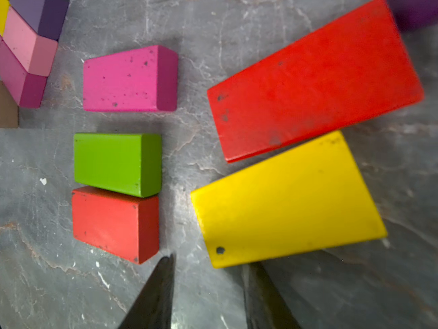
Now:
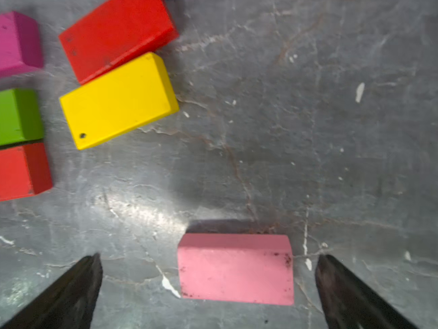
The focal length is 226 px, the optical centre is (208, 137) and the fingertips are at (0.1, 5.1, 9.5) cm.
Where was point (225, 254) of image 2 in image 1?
out of view
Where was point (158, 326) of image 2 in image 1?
out of view
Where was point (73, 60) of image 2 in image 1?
[222, 127]
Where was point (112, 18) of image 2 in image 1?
[296, 73]
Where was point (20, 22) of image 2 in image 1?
[162, 58]
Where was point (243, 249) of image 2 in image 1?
out of view
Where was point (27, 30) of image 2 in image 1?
[167, 66]
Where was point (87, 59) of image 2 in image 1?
[243, 131]
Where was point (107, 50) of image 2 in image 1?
[278, 123]
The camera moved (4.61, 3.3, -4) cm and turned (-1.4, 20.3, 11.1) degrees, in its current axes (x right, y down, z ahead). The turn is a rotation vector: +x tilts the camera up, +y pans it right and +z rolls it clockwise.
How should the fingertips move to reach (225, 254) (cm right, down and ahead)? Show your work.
In image 1: out of view, so can't triangulate
Depth by eye ≈ 11.8 cm
Right of the camera ≈ 0.9 cm
Down from the camera ≈ 5.7 cm
Offset = (right, down, depth) - fingertips = (0.9, 5.7, 11.8) - (0.1, 5.1, 9.5) = (0.8, 0.6, 2.3) cm
Is that point where the fingertips would close? no
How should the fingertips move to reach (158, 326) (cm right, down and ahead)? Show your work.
In image 1: out of view, so can't triangulate
Depth by eye ≈ 14.7 cm
Right of the camera ≈ -3.3 cm
Down from the camera ≈ 11.5 cm
Offset = (right, down, depth) - fingertips = (-3.3, 11.5, 14.7) - (0.1, 5.1, 9.5) = (-3.4, 6.4, 5.2) cm
Is that point where the fingertips would close? no
